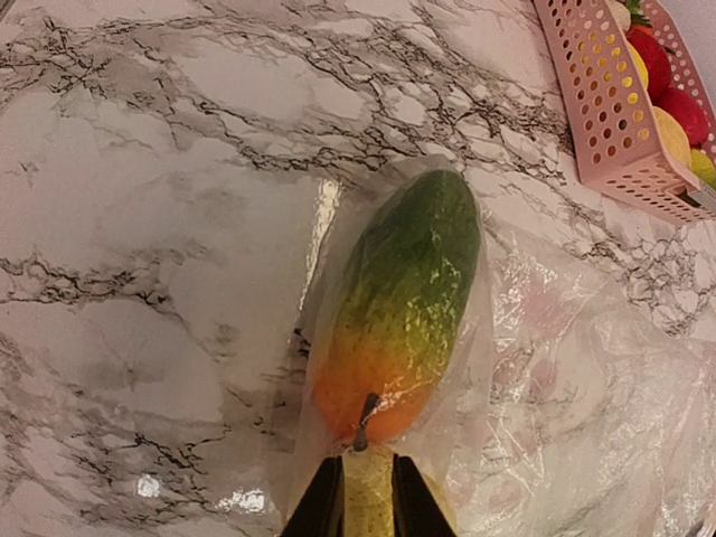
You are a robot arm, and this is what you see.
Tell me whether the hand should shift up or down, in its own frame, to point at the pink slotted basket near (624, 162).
It's up in the gripper's frame.
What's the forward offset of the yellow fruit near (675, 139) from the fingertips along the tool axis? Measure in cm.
18.1 cm.
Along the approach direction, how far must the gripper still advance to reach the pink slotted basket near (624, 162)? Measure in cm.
Approximately 16.7 cm.
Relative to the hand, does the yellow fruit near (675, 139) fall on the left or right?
It's right for the yellow fruit near (675, 139).
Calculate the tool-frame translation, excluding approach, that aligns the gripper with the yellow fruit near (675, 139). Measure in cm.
Move the gripper 24.6 cm right and 9.8 cm up.
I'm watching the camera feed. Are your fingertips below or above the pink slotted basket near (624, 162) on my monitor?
In the image, the fingertips are below the pink slotted basket near (624, 162).
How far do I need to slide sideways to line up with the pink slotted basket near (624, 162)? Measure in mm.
About 182 mm right, I think.
